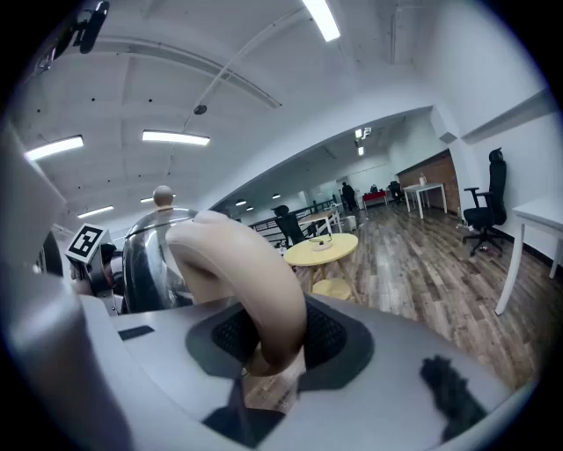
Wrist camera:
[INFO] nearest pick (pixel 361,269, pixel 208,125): Pixel 361,269
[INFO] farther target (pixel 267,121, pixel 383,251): Pixel 267,121
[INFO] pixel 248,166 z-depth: 3.3 m
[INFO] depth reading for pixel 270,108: 2.5 m
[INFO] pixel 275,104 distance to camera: 2.3 m
